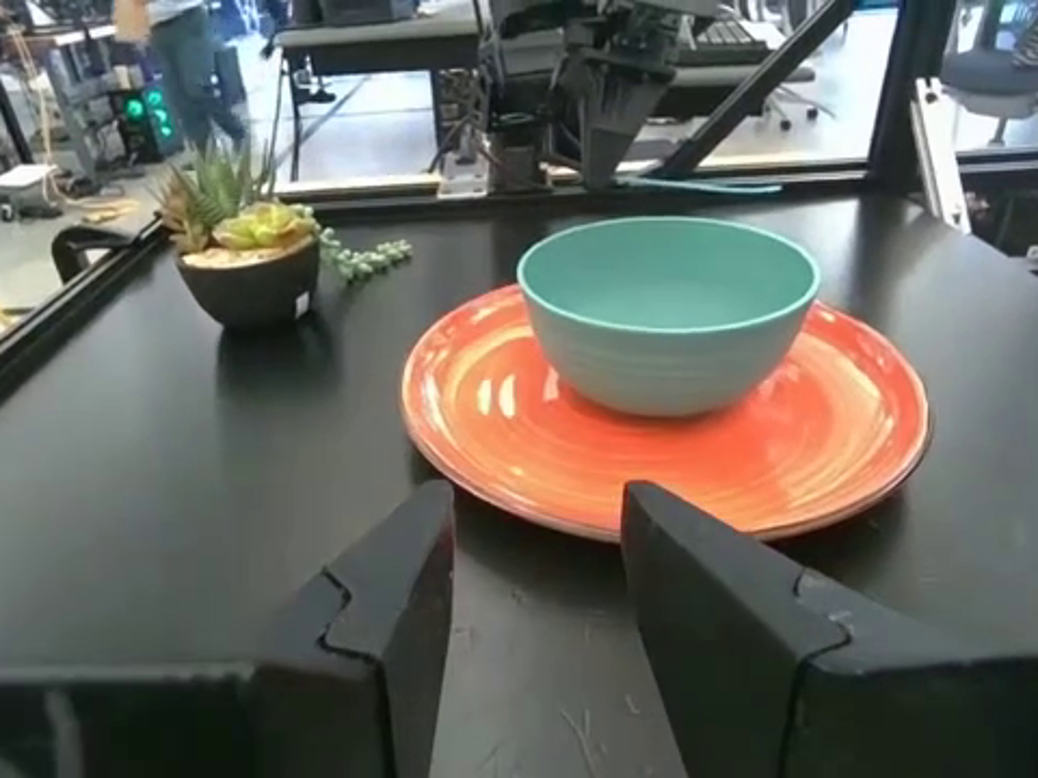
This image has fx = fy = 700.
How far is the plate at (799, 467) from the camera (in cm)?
32.2
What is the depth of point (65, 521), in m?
0.345
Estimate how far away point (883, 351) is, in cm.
37.1
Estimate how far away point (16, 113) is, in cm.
409.5
